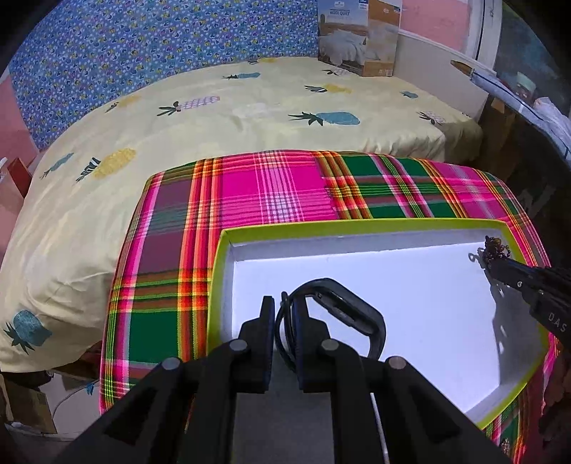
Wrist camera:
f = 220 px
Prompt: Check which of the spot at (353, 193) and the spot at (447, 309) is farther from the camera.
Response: The spot at (353, 193), it's more distant.

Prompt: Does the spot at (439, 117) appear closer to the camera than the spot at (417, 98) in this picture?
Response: yep

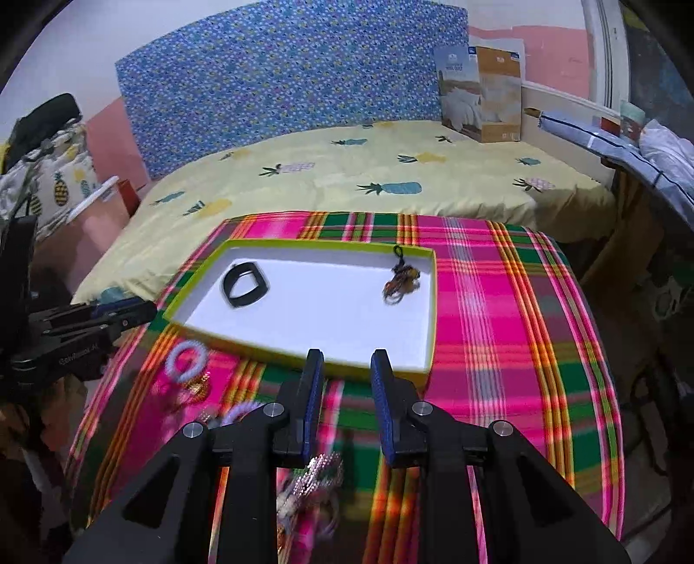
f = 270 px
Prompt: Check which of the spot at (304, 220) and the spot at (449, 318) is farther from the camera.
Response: The spot at (304, 220), it's more distant.

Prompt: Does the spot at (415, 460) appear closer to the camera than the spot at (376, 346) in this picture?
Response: yep

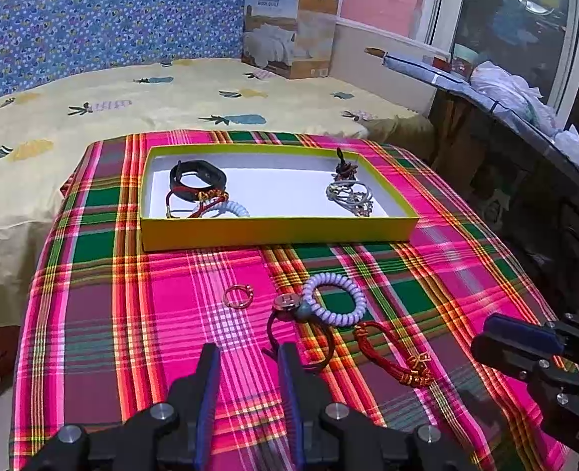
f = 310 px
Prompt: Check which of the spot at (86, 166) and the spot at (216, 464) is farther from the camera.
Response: The spot at (86, 166), it's more distant.

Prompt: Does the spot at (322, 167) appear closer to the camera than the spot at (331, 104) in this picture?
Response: yep

